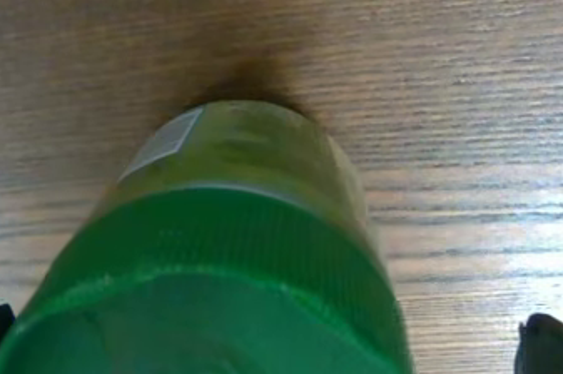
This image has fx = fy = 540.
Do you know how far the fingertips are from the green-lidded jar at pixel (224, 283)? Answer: I'd put it at 0.030 m.
